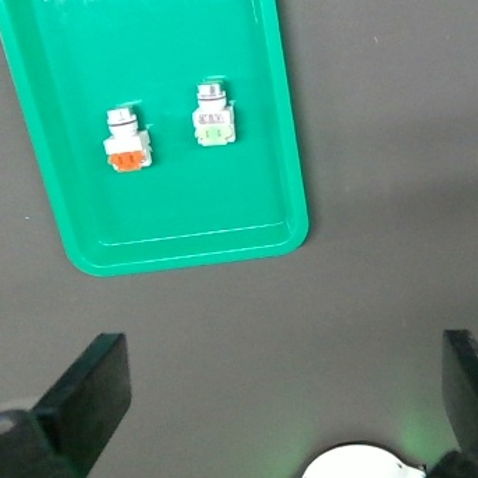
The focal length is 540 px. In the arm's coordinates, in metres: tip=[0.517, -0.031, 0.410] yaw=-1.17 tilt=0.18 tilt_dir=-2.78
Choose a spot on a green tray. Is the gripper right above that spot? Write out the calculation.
Green tray: pixel (180, 199)
Going straight down, the gripper lands at: (314, 117)
Offset right in the picture ~ -0.148 m
Offset up in the picture ~ -0.088 m
Picture right, in the arm's axes = (cos(yaw), sin(yaw)) = (cos(-1.17), sin(-1.17)) = (0.390, -0.921)
Picture up, in the arm's axes = (-sin(yaw), cos(yaw)) = (0.921, 0.390)
Move = offset right * picture right + offset up * picture up = -0.148 * (0.390, -0.921) + (-0.088) * (0.921, 0.390) = (-0.139, 0.102) m
Goal = tip + move = (0.517, -0.031) + (-0.139, 0.102) = (0.378, 0.071) m
Distance to move = sqrt((-0.139)**2 + 0.102**2) = 0.172 m
Lined up (within 0.02 m)? 0.172 >= 0.02, so no
